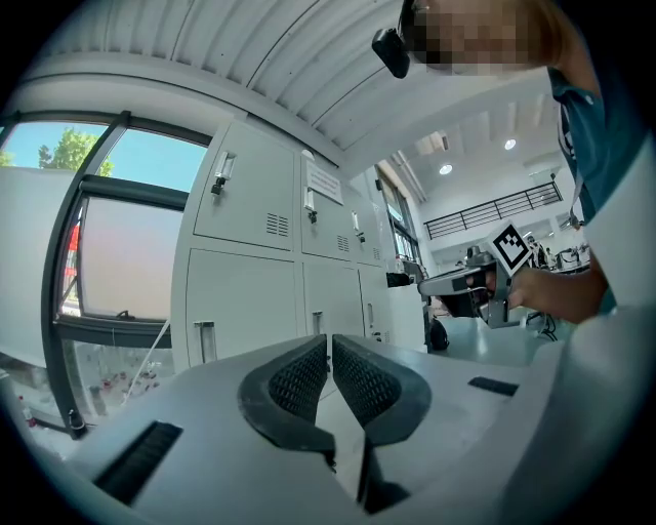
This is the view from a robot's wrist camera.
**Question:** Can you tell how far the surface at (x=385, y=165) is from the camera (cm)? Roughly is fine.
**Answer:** 436

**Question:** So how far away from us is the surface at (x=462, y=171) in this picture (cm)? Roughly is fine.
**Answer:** 481

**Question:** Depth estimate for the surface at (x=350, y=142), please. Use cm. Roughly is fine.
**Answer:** 160

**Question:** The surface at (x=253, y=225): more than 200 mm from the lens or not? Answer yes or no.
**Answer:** yes

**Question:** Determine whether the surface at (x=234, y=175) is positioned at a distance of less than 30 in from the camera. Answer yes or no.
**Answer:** yes

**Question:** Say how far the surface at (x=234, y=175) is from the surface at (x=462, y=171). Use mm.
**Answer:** 8220

